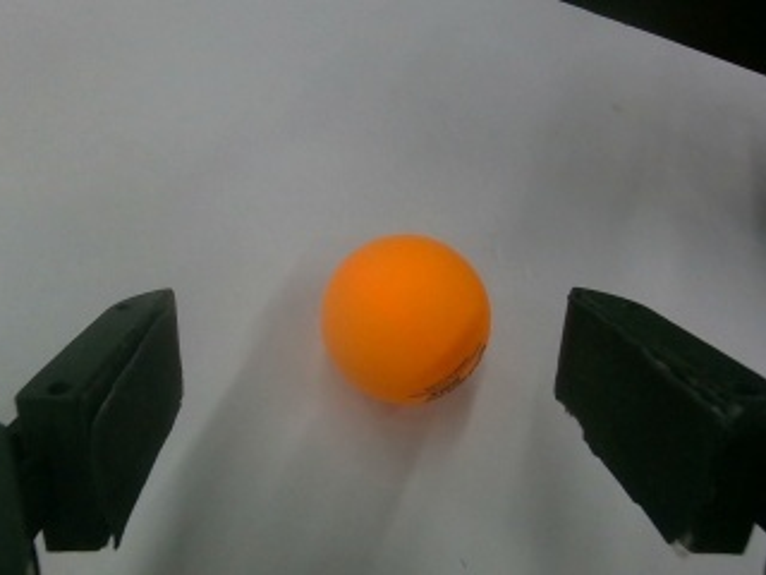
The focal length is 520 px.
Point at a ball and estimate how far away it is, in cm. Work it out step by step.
Location: (408, 317)
Endpoints: (321, 319), (489, 319)
Size in pixels = 489 - 321 = 168 px
Physical size ≈ 3.8 cm
Depth = focal length * physical size / size in pixels = 520 * 3.8 / 168 = 11.8 cm
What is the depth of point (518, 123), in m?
0.217
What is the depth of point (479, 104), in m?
0.222
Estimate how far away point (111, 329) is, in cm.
8.0
